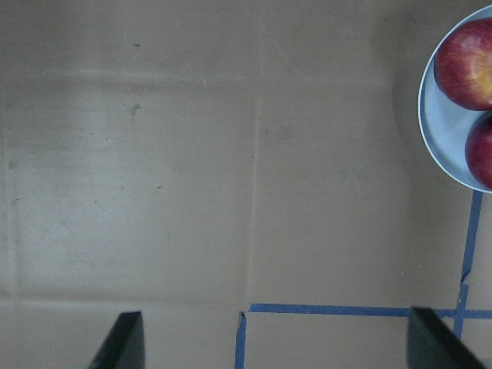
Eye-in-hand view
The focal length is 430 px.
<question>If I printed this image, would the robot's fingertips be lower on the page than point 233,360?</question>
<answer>No.</answer>
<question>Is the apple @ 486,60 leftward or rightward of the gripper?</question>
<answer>Confirmed: right.</answer>
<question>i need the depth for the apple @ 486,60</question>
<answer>It's about 356 millimetres away.</answer>
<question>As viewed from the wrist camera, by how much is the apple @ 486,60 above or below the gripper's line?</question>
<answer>Jog 120 millimetres up.</answer>
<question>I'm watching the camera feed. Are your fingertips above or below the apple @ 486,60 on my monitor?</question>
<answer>The fingertips appear below the apple @ 486,60 in the photo.</answer>
